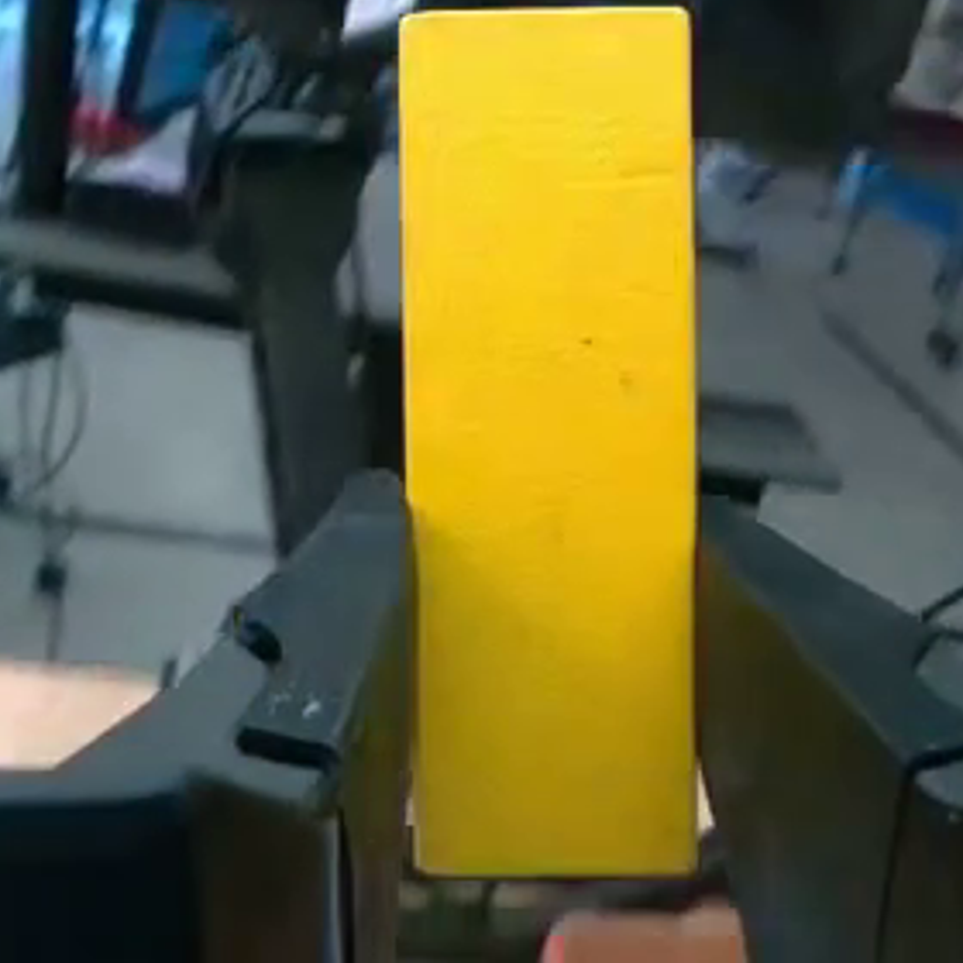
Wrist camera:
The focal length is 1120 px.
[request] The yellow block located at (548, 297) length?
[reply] 7.2 cm
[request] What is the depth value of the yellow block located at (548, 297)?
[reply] 9.2 cm
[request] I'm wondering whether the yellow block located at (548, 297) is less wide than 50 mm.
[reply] yep
